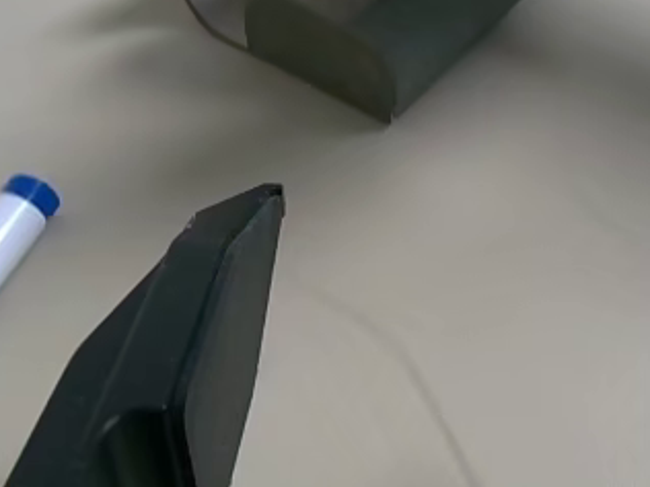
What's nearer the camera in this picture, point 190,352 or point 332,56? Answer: point 190,352
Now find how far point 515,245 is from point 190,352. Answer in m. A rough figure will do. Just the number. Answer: 0.14
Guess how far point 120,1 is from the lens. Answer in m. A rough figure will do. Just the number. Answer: 0.29
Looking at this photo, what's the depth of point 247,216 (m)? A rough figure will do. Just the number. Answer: 0.12
